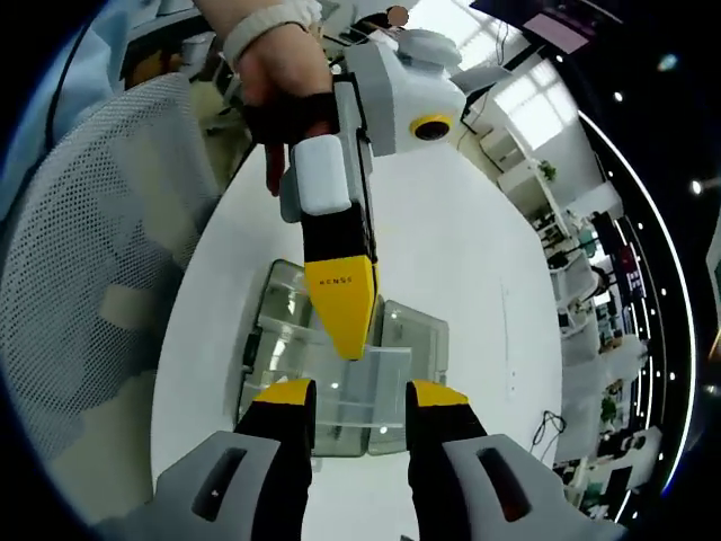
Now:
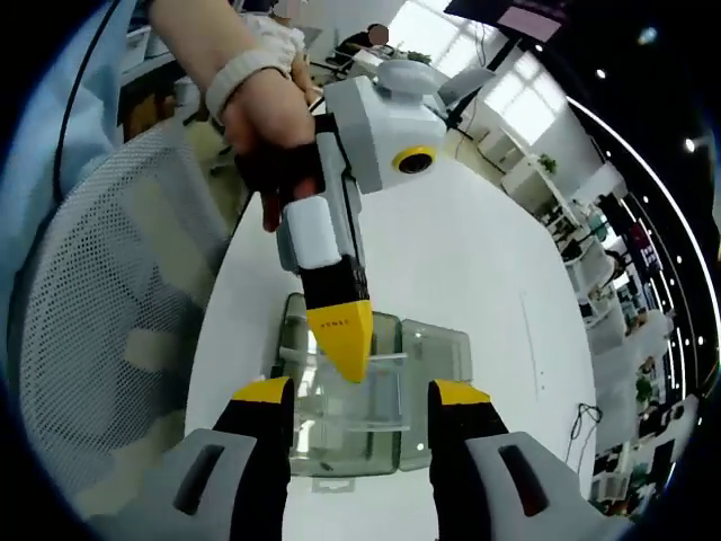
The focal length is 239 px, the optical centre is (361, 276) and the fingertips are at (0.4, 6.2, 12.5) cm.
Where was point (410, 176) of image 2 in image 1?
[426, 143]
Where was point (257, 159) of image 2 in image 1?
[267, 109]
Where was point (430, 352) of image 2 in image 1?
[409, 336]
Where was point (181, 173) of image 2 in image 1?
[179, 127]
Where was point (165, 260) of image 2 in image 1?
[149, 216]
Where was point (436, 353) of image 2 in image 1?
[414, 338]
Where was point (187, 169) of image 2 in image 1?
[185, 124]
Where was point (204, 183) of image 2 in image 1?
[200, 139]
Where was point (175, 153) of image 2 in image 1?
[174, 106]
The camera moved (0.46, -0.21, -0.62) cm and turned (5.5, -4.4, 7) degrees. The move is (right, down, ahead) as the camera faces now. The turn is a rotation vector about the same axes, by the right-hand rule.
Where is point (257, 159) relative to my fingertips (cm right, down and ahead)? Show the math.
Match in image 1: (267, 109)
Lens distortion: too large to triangulate
Estimated depth ~ 13.2 cm
Right of the camera ~ -6.8 cm
Down from the camera ~ -7.6 cm
From the fingertips = (right, down, depth) - fingertips = (-6.8, -7.6, 13.2) - (0.4, 6.2, 12.5) = (-7.2, -13.8, 0.7) cm
Would closing now pinch that exact spot? no
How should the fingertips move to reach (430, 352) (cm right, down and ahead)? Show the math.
Match in image 1: (409, 336)
Lens distortion: small
Without the rotation = (409, 336) rotated by (-5.5, 4.4, -7) degrees = (439, 355)
Parallax in x = 439 - 430 = 9 px, too small to triangulate
Estimated depth ~ 26.1 cm
Right of the camera ~ 8.1 cm
Down from the camera ~ 8.9 cm
From the fingertips = (right, down, depth) - fingertips = (8.1, 8.9, 26.1) - (0.4, 6.2, 12.5) = (7.7, 2.7, 13.6) cm
Would closing now pinch that exact spot? no
